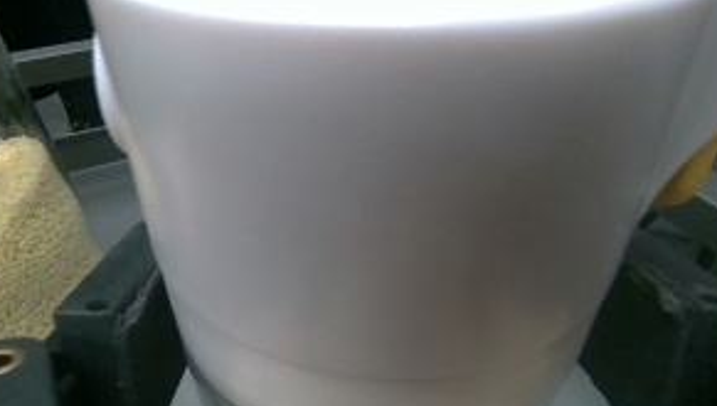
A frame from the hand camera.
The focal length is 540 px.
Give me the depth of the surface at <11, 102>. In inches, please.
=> 4.4
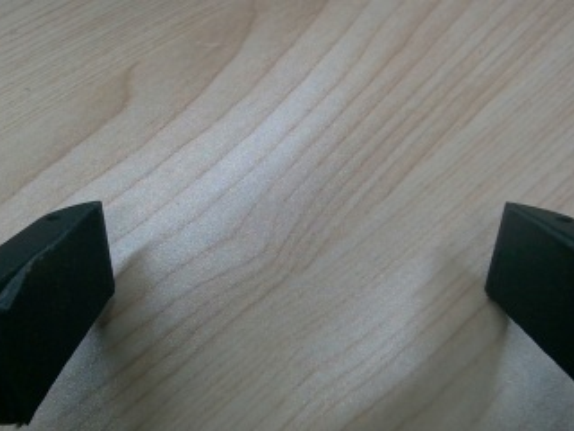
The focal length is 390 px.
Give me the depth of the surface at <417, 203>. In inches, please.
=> 3.0
